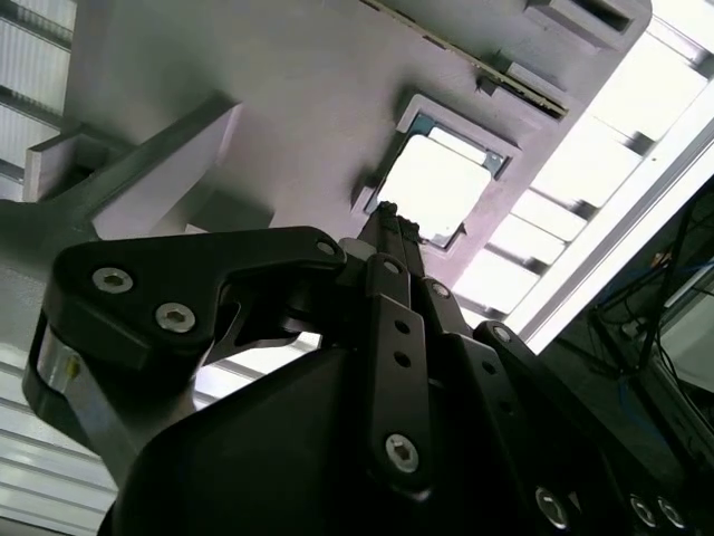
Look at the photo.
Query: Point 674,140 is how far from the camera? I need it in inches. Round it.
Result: 8 inches or so.
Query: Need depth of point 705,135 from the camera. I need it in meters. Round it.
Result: That's 0.21 meters.
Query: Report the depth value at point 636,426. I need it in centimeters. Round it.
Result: 154 centimeters from the camera.
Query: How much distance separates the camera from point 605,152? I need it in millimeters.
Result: Estimated at 216 millimeters.
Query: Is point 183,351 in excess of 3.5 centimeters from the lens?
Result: yep
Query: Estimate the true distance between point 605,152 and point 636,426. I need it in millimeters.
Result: Just about 1699 millimeters.
